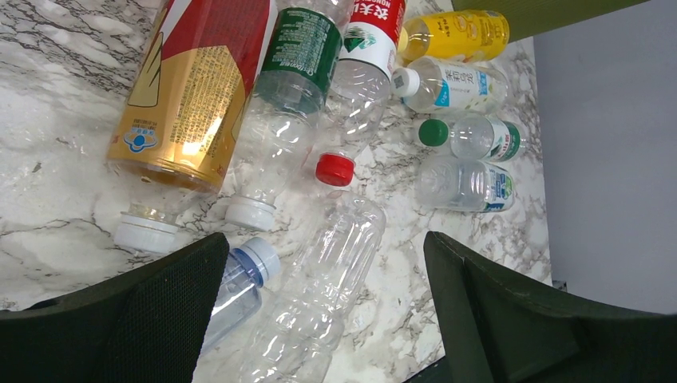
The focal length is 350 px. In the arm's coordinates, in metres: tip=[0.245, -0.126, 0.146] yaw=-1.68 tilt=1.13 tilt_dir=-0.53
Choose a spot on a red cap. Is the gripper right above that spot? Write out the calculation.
Red cap: pixel (334, 167)
Where the gripper would land: (204, 235)
Gap right in the picture: about 0.092 m
Gap up in the picture: about 0.055 m
Picture right, in the arm's axes = (cos(yaw), sin(yaw)) = (cos(-1.68), sin(-1.68)) = (-0.109, -0.994)
Picture up, in the arm's axes = (-sin(yaw), cos(yaw)) = (0.994, -0.109)
Move = gap right * picture right + gap up * picture up = 0.092 * (-0.109, -0.994) + 0.055 * (0.994, -0.109) = (0.045, -0.097) m
Target = tip + move = (0.245, -0.126) + (0.045, -0.097) = (0.290, -0.223) m
Length of the move = sqrt(0.045^2 + (-0.097)^2) = 0.107 m
Lined up (within 0.02 m)? 0.107 >= 0.02, so no
